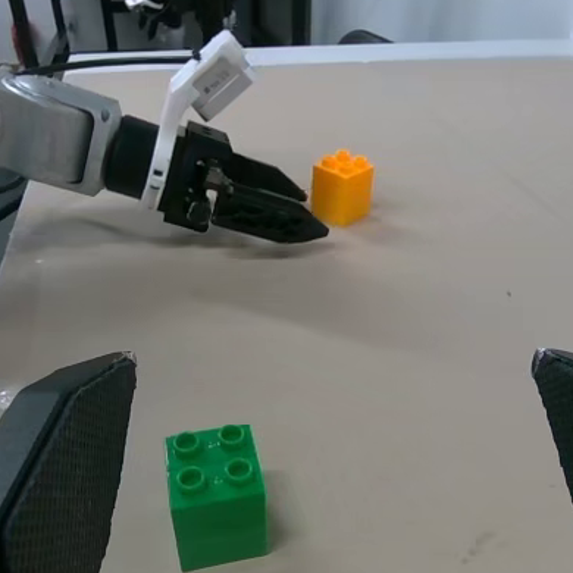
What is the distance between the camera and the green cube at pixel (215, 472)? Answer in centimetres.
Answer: 18.9 cm
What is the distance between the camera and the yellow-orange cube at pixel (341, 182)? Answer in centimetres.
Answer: 38.8 cm
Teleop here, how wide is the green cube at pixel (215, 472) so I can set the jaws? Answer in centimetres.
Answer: 2.9 cm
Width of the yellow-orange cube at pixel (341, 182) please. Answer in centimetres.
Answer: 4.1 cm
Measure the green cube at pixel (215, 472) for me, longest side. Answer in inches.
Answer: 1.8 in
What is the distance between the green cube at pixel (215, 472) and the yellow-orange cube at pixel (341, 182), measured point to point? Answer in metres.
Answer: 0.250 m
